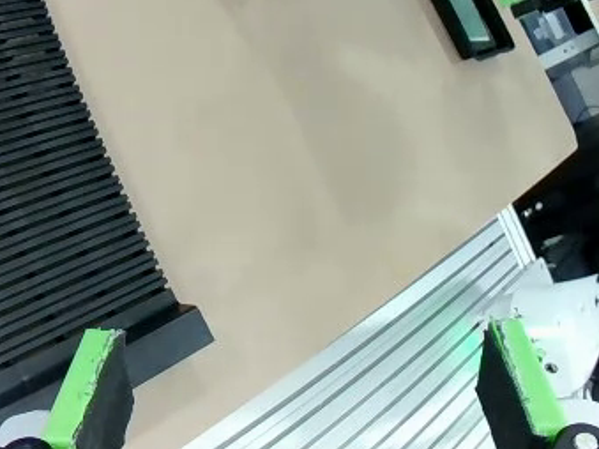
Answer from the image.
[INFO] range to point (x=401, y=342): 866 mm
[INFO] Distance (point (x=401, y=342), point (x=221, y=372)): 411 mm
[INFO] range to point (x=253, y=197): 582 mm
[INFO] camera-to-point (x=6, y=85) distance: 435 mm
